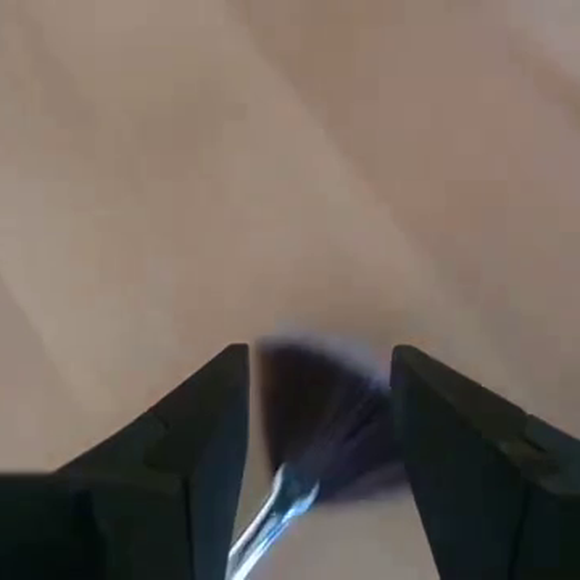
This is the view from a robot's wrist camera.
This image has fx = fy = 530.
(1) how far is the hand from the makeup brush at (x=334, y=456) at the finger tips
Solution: Distance is 0.015 m.
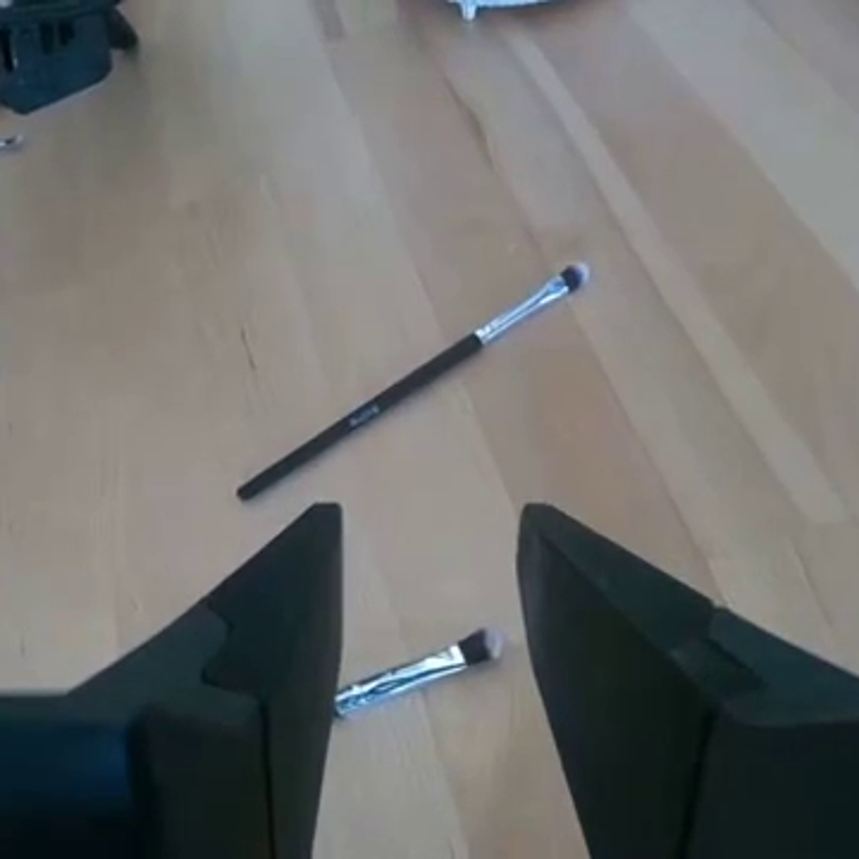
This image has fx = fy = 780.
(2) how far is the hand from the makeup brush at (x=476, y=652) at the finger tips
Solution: Distance is 0.134 m.
